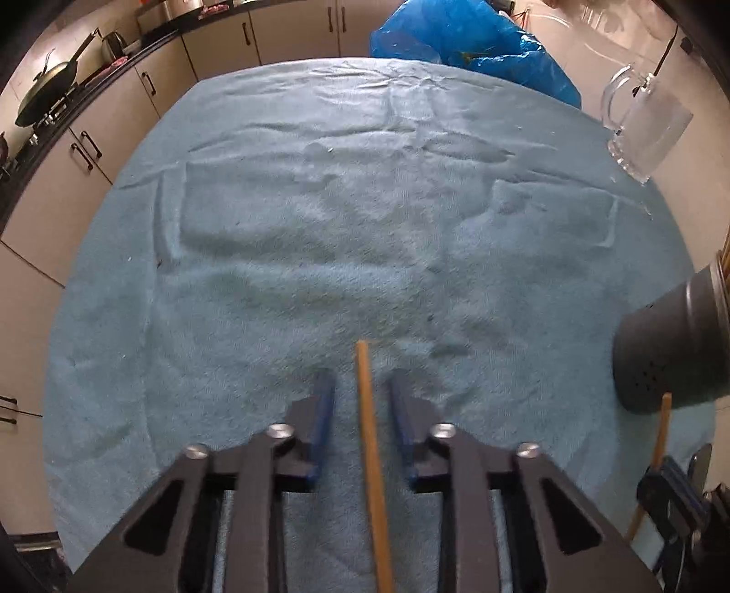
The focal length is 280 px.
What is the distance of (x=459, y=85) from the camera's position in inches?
9.34

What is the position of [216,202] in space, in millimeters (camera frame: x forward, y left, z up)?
(168, 102, 72)

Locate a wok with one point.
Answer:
[49,86]

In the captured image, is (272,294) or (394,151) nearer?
(272,294)

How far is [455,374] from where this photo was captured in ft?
0.42

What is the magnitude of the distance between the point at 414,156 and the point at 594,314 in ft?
0.56

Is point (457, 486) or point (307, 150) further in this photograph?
point (307, 150)

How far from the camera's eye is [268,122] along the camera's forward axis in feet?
0.67

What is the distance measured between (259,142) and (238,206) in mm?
74

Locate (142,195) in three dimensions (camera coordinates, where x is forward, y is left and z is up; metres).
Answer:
(0.176, 0.195, 0.097)

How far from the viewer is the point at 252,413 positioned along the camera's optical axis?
4.75 inches

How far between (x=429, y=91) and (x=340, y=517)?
356 millimetres

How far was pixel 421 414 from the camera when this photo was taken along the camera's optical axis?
0.09 m

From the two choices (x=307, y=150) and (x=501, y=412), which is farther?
(x=307, y=150)

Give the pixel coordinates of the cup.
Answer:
(671, 346)

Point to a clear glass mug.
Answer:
(639, 122)

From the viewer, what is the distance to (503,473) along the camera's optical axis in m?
0.06

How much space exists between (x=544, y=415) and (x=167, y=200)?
29.6 centimetres

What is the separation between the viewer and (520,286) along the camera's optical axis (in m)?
0.15

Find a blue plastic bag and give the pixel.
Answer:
[470, 41]

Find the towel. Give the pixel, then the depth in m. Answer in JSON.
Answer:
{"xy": [319, 227], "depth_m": 0.158}

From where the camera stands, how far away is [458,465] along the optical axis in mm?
63
